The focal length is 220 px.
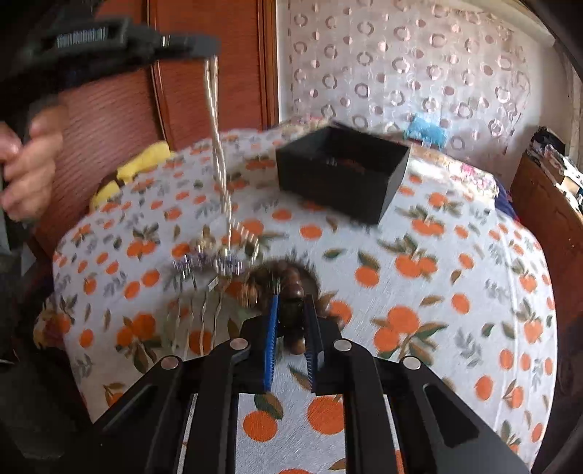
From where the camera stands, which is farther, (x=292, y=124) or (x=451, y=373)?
(x=292, y=124)

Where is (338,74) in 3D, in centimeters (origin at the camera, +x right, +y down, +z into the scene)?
(43.8, -156.2, 157.3)

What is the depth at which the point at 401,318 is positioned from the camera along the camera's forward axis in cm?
14.9

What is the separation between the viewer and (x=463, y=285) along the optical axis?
162mm

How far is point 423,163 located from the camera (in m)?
0.990

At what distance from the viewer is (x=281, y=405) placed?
0.371 feet

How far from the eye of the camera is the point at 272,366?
0.248 ft

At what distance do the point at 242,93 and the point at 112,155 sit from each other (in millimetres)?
772

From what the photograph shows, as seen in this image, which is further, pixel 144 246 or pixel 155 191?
pixel 155 191

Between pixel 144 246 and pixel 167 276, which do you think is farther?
pixel 144 246

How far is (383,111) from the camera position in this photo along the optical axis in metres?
1.614

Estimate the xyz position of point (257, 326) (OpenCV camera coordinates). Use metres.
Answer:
(-0.014, 0.034, 0.091)

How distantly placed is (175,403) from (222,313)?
10.8 cm

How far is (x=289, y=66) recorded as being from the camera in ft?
5.596

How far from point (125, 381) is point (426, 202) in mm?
369

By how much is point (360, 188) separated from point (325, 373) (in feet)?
0.566

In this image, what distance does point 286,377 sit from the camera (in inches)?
4.97
